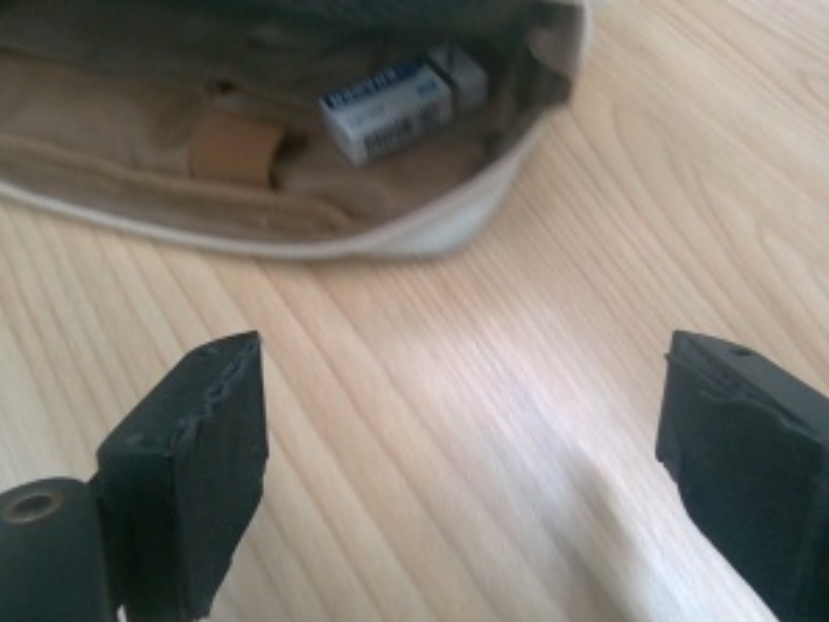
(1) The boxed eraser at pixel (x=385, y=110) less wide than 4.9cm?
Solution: yes
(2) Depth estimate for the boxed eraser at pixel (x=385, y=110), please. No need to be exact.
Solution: approx. 16cm
